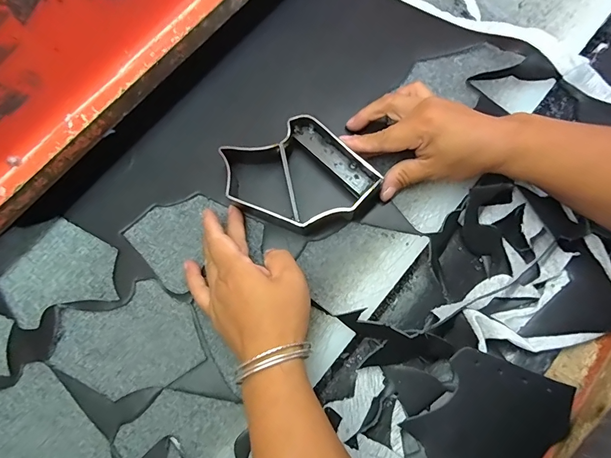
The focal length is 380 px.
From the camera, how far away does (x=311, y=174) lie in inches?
15.25

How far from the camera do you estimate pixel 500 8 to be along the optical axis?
16.99 inches

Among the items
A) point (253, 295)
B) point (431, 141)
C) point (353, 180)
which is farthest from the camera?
point (353, 180)

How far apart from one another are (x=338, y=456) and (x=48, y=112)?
358 mm

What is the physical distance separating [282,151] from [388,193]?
0.11 meters

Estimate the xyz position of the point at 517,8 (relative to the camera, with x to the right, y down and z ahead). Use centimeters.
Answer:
(24.1, -25.2, 43.2)

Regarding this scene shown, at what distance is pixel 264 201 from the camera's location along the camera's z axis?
0.38 meters

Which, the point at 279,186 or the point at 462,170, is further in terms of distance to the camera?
the point at 279,186

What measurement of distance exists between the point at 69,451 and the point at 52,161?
0.25 metres

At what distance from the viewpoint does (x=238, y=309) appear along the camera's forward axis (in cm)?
29.6

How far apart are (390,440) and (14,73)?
42.7cm

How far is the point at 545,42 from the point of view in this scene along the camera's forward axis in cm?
38.3

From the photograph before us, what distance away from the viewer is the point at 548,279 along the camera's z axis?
357 mm

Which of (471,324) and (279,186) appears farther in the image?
(279,186)

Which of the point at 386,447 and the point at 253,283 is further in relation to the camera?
the point at 386,447

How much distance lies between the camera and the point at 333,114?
0.45m

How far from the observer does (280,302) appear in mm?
291

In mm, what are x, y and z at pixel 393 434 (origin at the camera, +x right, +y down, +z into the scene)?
(78, 183, 338)

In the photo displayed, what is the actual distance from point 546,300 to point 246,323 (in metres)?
0.28

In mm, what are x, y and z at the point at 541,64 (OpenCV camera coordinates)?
(241, -168, 388)

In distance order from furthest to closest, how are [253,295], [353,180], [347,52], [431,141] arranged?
1. [347,52]
2. [353,180]
3. [431,141]
4. [253,295]

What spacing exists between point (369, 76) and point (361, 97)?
0.03 metres

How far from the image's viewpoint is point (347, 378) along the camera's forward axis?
36.1 centimetres
